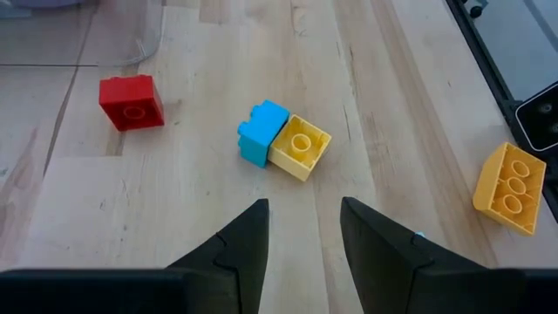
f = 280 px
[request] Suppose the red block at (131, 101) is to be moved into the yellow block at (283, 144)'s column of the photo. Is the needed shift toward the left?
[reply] No.
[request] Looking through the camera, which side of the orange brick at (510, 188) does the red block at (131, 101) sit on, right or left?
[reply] Left.
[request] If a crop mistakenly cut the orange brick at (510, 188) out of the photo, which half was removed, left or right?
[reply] Right.
